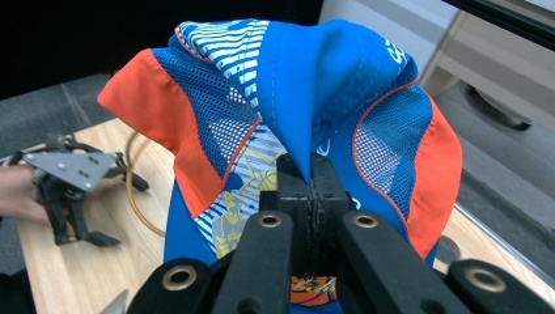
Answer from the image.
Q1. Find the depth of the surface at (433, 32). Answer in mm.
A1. 1268

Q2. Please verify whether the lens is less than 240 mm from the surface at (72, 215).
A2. No

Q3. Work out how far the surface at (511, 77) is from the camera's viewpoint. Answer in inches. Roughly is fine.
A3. 46

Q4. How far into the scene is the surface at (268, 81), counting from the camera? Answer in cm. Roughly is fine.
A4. 10

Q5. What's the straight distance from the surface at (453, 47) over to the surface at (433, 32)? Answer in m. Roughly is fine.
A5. 0.11

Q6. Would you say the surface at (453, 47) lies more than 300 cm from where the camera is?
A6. No

